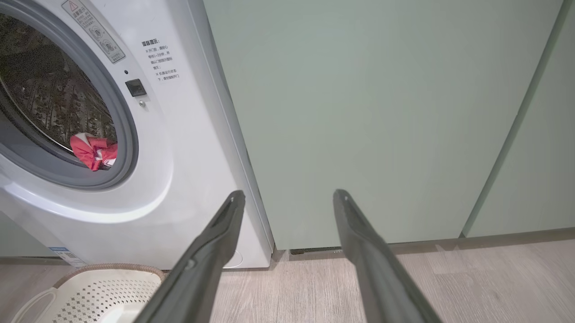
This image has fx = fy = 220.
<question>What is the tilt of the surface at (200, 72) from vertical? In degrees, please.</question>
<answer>2</answer>
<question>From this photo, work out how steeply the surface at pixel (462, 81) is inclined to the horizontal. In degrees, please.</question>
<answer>89</answer>
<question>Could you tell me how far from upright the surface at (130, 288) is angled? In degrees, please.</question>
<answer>8</answer>
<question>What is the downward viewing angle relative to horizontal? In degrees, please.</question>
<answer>32</answer>
